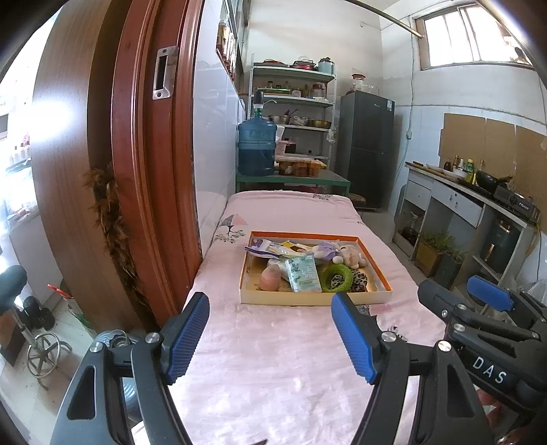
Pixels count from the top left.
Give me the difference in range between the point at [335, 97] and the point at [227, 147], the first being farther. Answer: 45 inches
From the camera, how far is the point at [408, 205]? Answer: 61 inches
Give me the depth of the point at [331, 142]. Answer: 87 inches
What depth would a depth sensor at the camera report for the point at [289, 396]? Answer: 8 inches
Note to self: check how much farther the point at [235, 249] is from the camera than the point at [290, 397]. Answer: 12 inches
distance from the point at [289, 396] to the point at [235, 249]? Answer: 15 inches
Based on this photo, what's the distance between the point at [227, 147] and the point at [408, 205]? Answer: 61 inches
